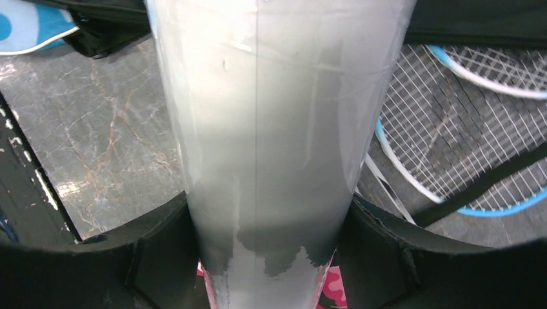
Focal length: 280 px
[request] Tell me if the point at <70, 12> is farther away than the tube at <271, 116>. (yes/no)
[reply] yes
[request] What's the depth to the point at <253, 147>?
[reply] 0.065 meters
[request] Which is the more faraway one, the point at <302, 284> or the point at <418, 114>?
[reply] the point at <418, 114>
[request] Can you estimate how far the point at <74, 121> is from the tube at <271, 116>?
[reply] 0.286 meters
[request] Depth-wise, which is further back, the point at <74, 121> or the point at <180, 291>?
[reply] the point at <74, 121>
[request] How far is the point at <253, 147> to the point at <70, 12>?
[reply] 0.237 meters
